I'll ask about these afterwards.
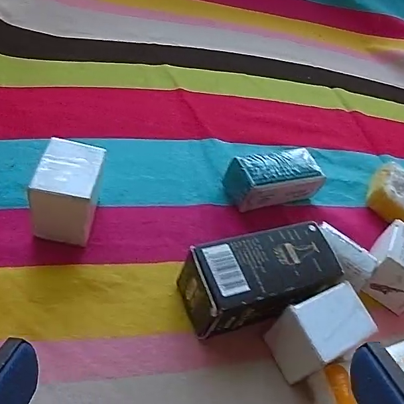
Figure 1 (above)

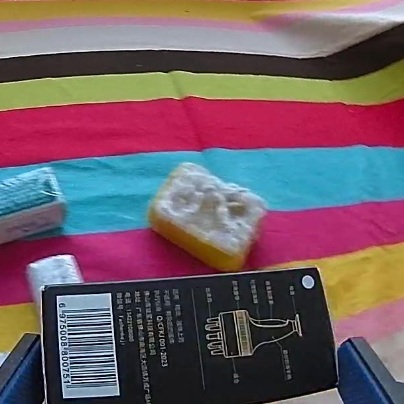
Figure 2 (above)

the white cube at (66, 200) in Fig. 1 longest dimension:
6 cm
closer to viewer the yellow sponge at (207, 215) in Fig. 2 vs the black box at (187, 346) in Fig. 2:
the black box
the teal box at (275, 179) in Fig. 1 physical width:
4 cm
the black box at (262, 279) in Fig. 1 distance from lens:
20 cm
